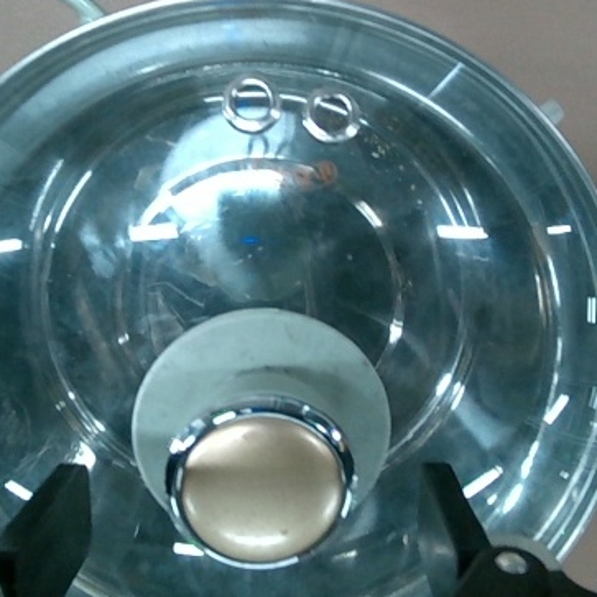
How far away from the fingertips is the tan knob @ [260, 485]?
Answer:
16 mm.
